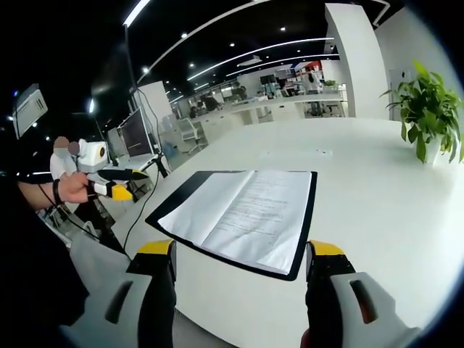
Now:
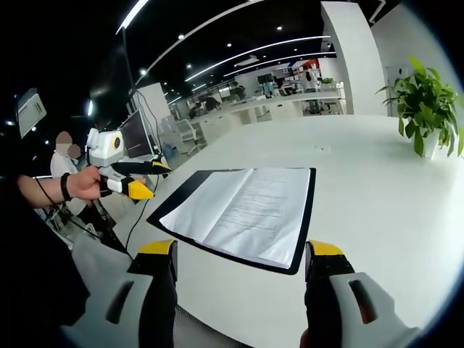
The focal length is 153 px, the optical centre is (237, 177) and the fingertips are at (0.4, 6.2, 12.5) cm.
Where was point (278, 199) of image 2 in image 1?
[279, 203]
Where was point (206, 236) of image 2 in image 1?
[204, 239]
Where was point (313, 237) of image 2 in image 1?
[314, 237]
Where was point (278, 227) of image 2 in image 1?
[278, 232]
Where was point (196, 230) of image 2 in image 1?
[194, 232]
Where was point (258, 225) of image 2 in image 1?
[257, 229]
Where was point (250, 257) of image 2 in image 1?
[249, 262]
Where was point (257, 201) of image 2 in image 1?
[257, 205]
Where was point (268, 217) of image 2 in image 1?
[268, 222]
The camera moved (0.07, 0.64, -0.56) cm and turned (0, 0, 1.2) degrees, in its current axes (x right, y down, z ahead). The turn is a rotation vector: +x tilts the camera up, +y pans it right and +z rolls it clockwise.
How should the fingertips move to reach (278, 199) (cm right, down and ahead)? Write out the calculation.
In image 1: (279, 203)
Lens distortion: small
With the camera's turn undone = (279, 203) rotated by (0, 0, -1.2) degrees = (280, 202)
Parallax in y = 202 - 199 = 3 px, too small to triangulate
Depth by eye: about 34.7 cm
Right of the camera: about 9.6 cm
Down from the camera: about 5.1 cm
From the fingertips = (right, down, depth) - fingertips = (9.6, 5.1, 34.7) - (0.4, 6.2, 12.5) = (9.2, -1.1, 22.2) cm
Is that point where the fingertips would close? no
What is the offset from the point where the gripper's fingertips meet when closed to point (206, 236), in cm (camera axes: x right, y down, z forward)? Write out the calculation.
In image 1: (204, 239)
Lens distortion: small
With the camera's turn undone = (204, 239) rotated by (0, 0, -1.2) degrees = (205, 240)
Parallax in y = 240 - 236 = 4 px, too small to triangulate
Depth by eye: about 31.0 cm
Right of the camera: about -6.8 cm
Down from the camera: about 12.9 cm
From the fingertips = (right, down, depth) - fingertips = (-6.8, 12.9, 31.0) - (0.4, 6.2, 12.5) = (-7.2, 6.7, 18.5) cm
Is that point where the fingertips would close? no
